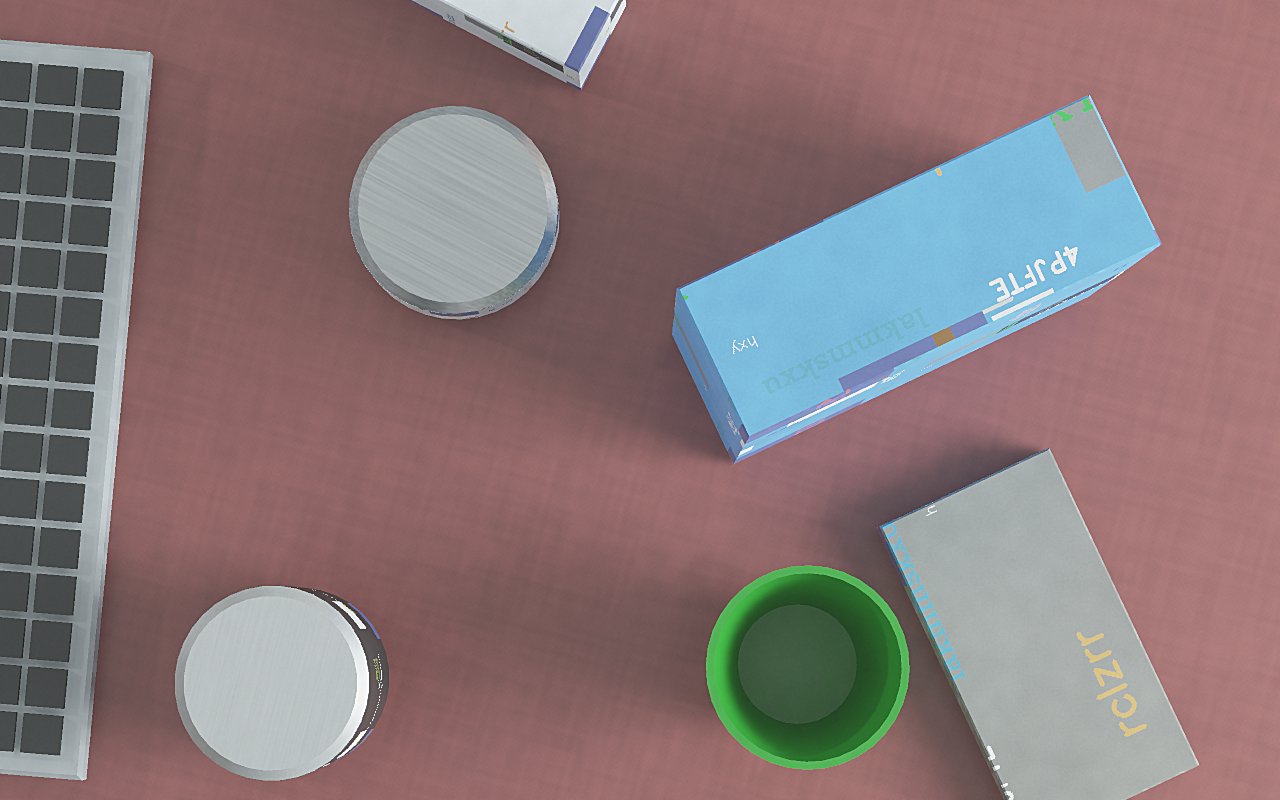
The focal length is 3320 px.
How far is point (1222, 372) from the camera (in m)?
1.38
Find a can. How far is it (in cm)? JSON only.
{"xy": [454, 212], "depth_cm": 134.7}
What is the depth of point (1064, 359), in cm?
137.8
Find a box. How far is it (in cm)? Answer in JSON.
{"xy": [911, 279], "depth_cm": 118.4}
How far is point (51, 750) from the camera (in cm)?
135.1
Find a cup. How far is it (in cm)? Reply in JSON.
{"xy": [807, 667], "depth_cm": 136.6}
